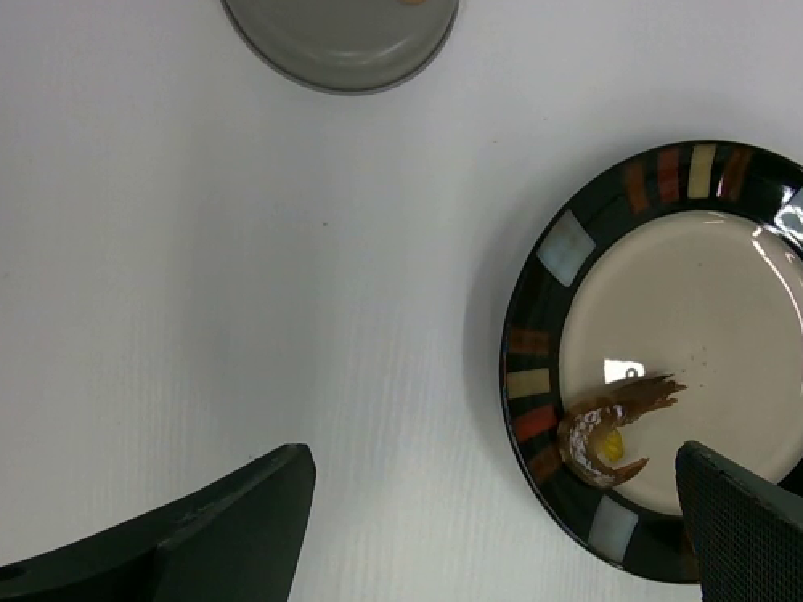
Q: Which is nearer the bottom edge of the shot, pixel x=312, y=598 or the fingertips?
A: pixel x=312, y=598
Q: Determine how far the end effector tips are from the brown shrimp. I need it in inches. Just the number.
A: 6.6
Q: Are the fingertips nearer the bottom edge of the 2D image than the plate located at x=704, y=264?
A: yes
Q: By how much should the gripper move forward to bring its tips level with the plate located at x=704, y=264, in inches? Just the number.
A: 6.9
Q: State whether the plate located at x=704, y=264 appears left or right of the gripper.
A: right
